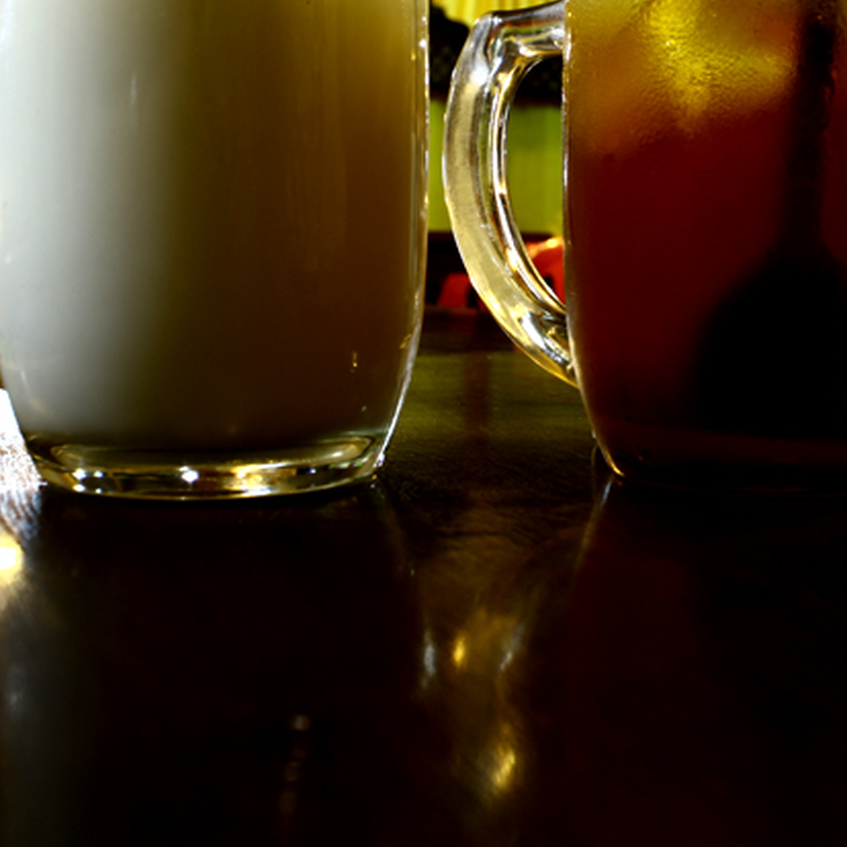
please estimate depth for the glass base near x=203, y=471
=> The glass base near x=203, y=471 is at a depth of 0.310 m.
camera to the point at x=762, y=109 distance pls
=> Along the camera's viewing axis, the point at x=762, y=109 is 0.312 m out.
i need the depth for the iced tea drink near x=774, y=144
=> Measured from the camera, the iced tea drink near x=774, y=144 is 0.312 m away.
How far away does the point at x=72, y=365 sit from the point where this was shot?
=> The estimated depth of the point at x=72, y=365 from the camera is 0.312 m.
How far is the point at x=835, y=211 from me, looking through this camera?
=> Looking through the camera, the point at x=835, y=211 is about 0.310 m away.
